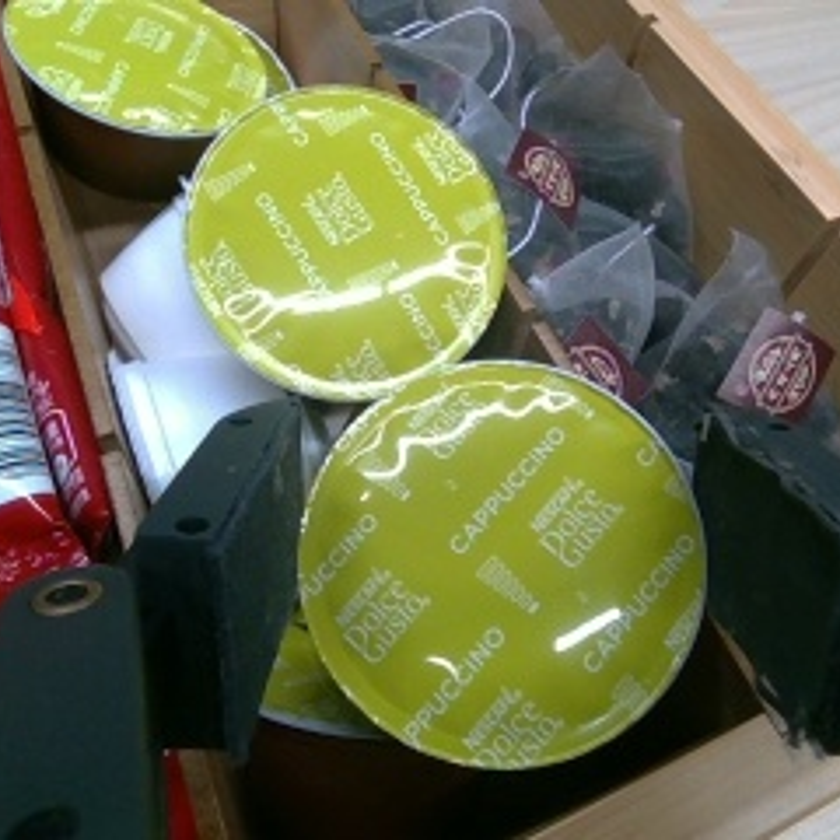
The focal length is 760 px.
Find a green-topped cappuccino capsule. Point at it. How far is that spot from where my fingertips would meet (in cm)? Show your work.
Where the fingertips would meet: pixel (499, 470), depth ≈ 11.4 cm
Green-topped cappuccino capsule: pixel (502, 565), depth ≈ 8.3 cm
Ahead = object depth − fingertip depth = 8.3 − 11.4 = -3.1 cm
Right of the fingertips ≈ -0.2 cm
Down from the fingertips ≈ 0.8 cm
Straight-line distance = √(ahead² + right² + down²) = √((-3.1)² + (-0.2)² + 0.8²) = 3.2 cm
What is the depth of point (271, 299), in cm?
12.1
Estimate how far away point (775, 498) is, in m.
0.080
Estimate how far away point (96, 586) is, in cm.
6.6
